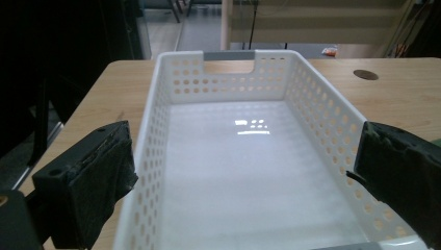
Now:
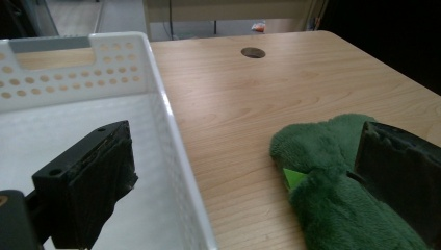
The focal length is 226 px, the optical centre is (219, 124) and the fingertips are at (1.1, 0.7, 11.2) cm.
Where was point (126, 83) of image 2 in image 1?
[270, 90]
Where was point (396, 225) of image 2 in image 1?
out of view
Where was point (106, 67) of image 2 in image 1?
[260, 76]
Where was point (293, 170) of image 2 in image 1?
out of view
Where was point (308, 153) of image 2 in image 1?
out of view
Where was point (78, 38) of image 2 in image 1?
[248, 52]
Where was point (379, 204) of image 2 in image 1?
out of view
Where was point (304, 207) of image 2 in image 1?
out of view
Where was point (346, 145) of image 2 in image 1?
out of view
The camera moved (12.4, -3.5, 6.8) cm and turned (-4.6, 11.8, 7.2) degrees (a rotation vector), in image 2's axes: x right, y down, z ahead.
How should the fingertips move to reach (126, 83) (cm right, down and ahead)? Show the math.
In image 1: (270, 90)
Lens distortion: small
Without the rotation = (270, 90) rotated by (4.6, -11.8, -7.2) degrees = (217, 69)
Parallax in x = 217 - 126 = 91 px
Pixels from centre = 217 - 219 = -2 px
Depth = (focal length * move right - pixels from centre * move ahead) / parallax = (226 * 12.4 - (-2) * 6.8) / 91 = (2802.4 - (-13.6)) / 91 = 2816 / 91 = 30.9 cm
Right of the camera = (x - centre x) * depth / focal length = (126 - 219) * 30.9 / 226 = -12.7 cm
Down from the camera = (y - centre y) * depth / focal length = (83 - 124) * 30.9 / 226 = -5.6 cm
From the fingertips = (right, down, depth) - fingertips = (-12.7, -5.6, 30.9) - (1.1, 0.7, 11.2) = (-13.8, -6.3, 19.7) cm
Between the fingers? no
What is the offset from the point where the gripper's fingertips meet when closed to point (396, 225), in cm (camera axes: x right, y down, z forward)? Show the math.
In image 1: out of view, so can't triangulate
Depth by eye ≈ 15.9 cm
Right of the camera ≈ 12.6 cm
Down from the camera ≈ 7.2 cm
From the fingertips = (right, down, depth) - fingertips = (12.6, 7.2, 15.9) - (1.1, 0.7, 11.2) = (11.5, 6.5, 4.7) cm
Between the fingers? no
